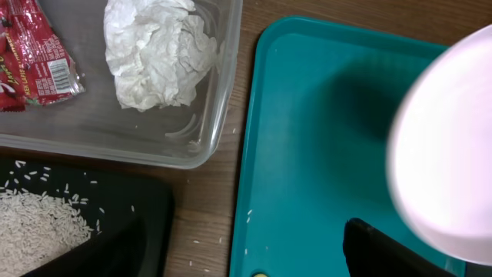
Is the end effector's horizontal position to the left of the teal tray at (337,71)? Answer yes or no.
Yes.

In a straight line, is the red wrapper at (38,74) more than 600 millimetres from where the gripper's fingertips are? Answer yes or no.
No.

